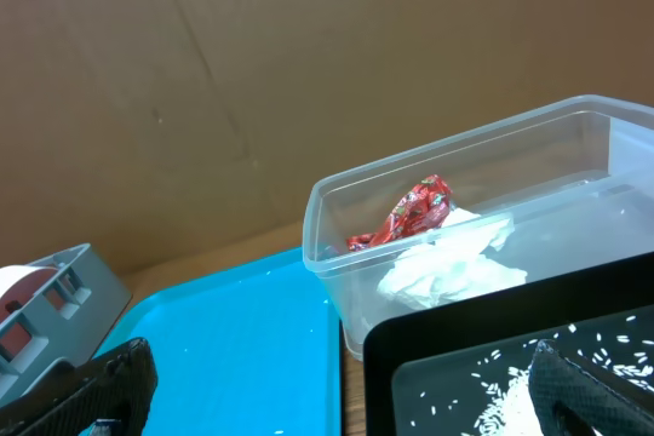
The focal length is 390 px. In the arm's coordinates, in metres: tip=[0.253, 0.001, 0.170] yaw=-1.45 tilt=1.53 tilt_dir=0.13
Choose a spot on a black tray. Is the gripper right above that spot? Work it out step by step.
Black tray: at (652, 297)
Spot straight below the gripper: below the image
Offset right in the image ~ 0.178 m
Offset up in the image ~ 0.159 m
Image right, in the arm's axes = (cos(yaw), sin(yaw)) = (cos(-1.45), sin(-1.45)) = (0.121, -0.993)
Image up, in the arm's axes = (-sin(yaw), cos(yaw)) = (0.993, 0.121)
Move = offset right * image right + offset up * image up = 0.178 * (0.121, -0.993) + 0.159 * (0.993, 0.121) = (0.179, -0.158) m
Target = tip + move = (0.253, 0.001) + (0.179, -0.158) = (0.432, -0.157) m
Distance to move = sqrt(0.179**2 + (-0.158)**2) = 0.239 m
Lined up (within 0.02 m)? 0.239 >= 0.02, so no
